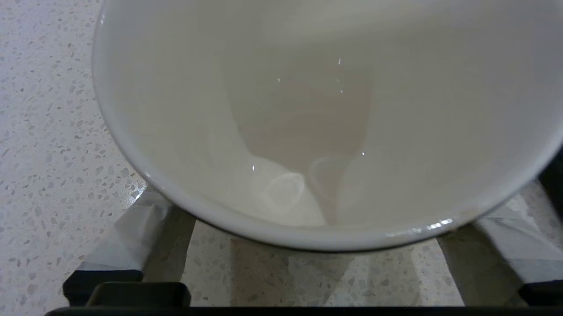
Give me the depth of the point at x=297, y=301. (in millimetres) 137mm
Please report the distance between the lens and the point at x=38, y=85. (in millimetres) 202mm
Between the point at x=411, y=253 and the point at x=38, y=85, what's the distance, in millimetres? 266mm
Is the point at x=89, y=240 nearer than 200mm to the camera or not? yes
How far off is the point at x=47, y=99 from whoever took this picture, in millimetres? 196mm
Tell me the distance between the point at x=47, y=99 and the point at x=14, y=71. (in millimetres) 44mm
Is the point at x=14, y=71 more in the foreground than the point at x=411, y=253? no
